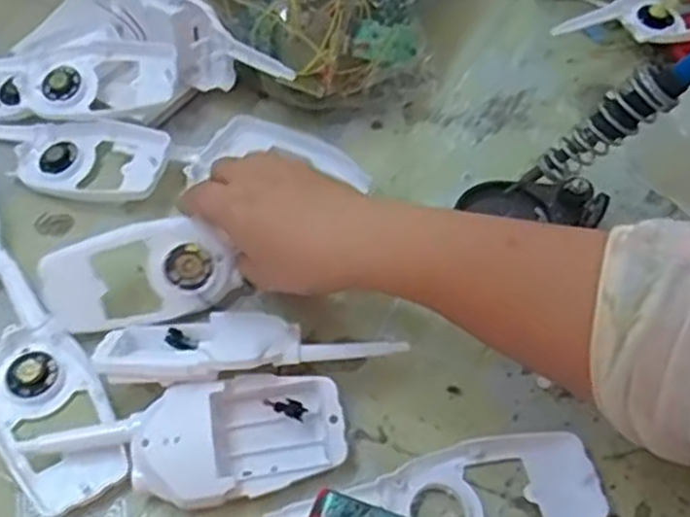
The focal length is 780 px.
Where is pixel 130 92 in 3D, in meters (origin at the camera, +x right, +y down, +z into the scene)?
(-0.151, -0.117, 0.552)

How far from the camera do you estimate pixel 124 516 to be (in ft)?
1.332

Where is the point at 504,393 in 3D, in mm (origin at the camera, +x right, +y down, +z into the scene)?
(91, 77, 443)

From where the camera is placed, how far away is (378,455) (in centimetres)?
42.1

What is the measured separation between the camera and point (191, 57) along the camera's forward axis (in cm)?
56.9

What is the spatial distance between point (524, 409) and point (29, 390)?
275mm

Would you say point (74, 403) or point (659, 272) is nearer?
point (659, 272)

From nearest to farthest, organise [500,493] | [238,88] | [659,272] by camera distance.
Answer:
[659,272] → [500,493] → [238,88]

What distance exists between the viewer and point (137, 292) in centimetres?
49.4

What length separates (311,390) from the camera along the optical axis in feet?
1.384

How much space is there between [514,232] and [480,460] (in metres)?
0.129

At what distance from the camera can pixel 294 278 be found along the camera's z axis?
409 mm

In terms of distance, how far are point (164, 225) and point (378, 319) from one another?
0.452ft

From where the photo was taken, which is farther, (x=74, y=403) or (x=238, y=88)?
(x=238, y=88)

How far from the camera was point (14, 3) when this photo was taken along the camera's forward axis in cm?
65.5

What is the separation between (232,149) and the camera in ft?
1.739

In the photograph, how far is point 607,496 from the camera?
1.312 ft

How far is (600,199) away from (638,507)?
0.191m

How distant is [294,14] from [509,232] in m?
0.246

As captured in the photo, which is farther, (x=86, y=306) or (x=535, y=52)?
(x=535, y=52)

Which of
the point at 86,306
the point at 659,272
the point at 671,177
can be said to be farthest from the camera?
the point at 671,177

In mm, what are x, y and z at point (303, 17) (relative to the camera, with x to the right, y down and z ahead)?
(-28, -163, 527)

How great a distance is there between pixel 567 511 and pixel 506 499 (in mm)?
31
